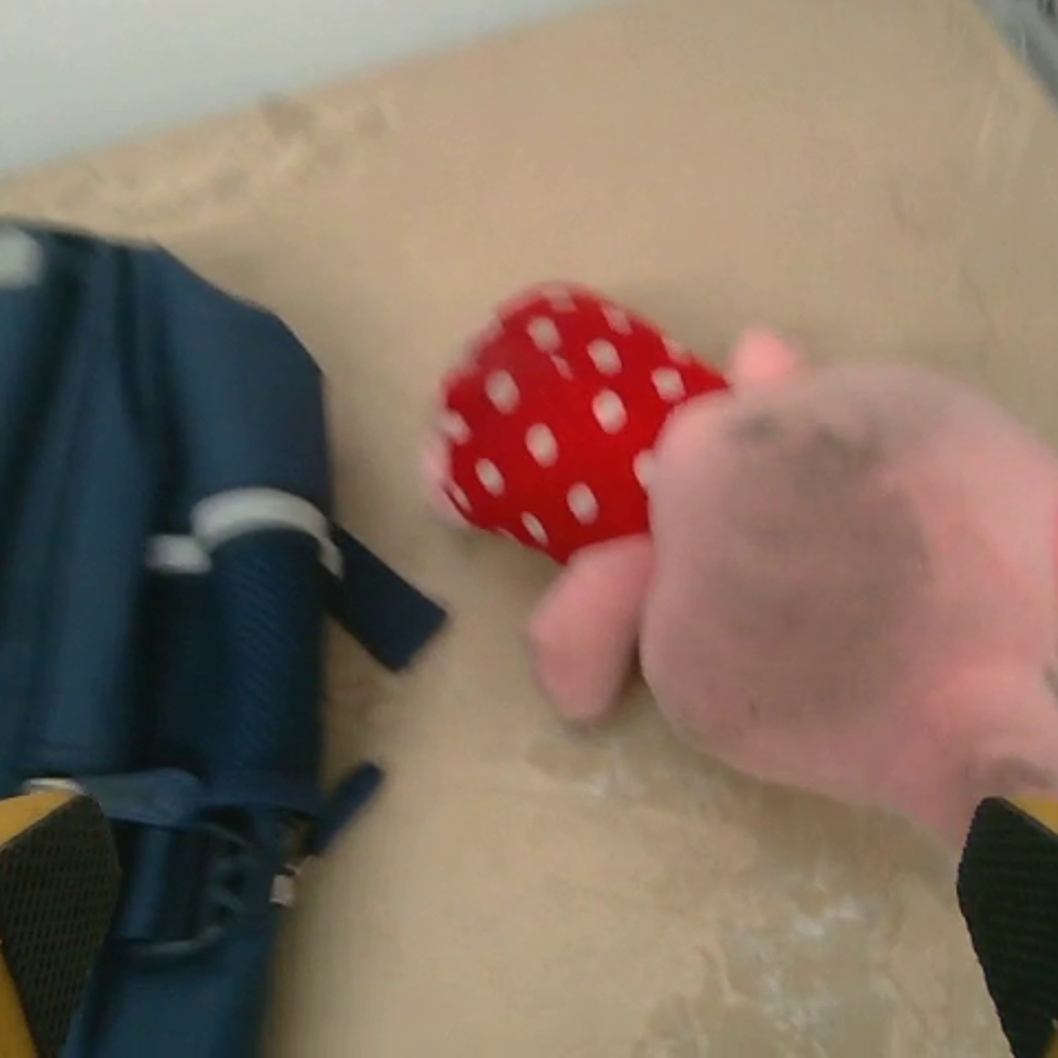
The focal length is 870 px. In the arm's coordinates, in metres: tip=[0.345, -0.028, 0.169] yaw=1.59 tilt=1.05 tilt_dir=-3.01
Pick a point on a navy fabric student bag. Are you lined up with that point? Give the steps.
Navy fabric student bag: at (71, 508)
Spot straight below the gripper: (652, 978)
Gap right in the picture ≈ -0.151 m
Gap up in the picture ≈ 0.115 m
Picture right, in the arm's axes = (cos(yaw), sin(yaw)) = (cos(1.59), sin(1.59)) = (-0.019, 1.000)
Picture up, in the arm's axes = (-sin(yaw), cos(yaw)) = (-1.000, -0.019)
Move = gap right · picture right + gap up · picture up = -0.151 · (-0.019, 1.000) + 0.115 · (-1.000, -0.019) = (-0.112, -0.153) m
Target = tip + move = (0.345, -0.028) + (-0.112, -0.153) = (0.233, -0.181) m
Length of the move = √((-0.112)² + (-0.153)²) = 0.190 m
Lined up (within 0.02 m)? 0.190 ≥ 0.02, so no
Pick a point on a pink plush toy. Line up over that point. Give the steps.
Pink plush toy: at (865, 596)
Spot straight below the gripper: (652, 978)
Gap right in the picture ≈ 0.052 m
Gap up in the picture ≈ 0.054 m
Picture right, in the arm's axes = (cos(yaw), sin(yaw)) = (cos(1.59), sin(1.59)) = (-0.019, 1.000)
Picture up, in the arm's axes = (-sin(yaw), cos(yaw)) = (-1.000, -0.019)
Move = gap right · picture right + gap up · picture up = 0.052 · (-0.019, 1.000) + 0.054 · (-1.000, -0.019) = (-0.055, 0.051) m
Target = tip + move = (0.345, -0.028) + (-0.055, 0.051) = (0.290, 0.023) m
Length of the move = √((-0.055)² + 0.051²) = 0.075 m
Lined up already (within 0.02 m)? 0.075 ≥ 0.02, so no
